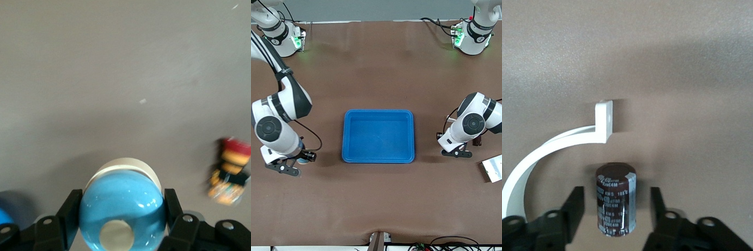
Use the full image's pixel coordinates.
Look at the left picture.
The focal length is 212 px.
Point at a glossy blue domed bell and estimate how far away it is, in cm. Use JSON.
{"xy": [121, 209], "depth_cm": 11.9}
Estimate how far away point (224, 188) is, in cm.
25.7
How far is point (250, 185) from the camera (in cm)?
28.7
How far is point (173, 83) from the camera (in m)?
0.27
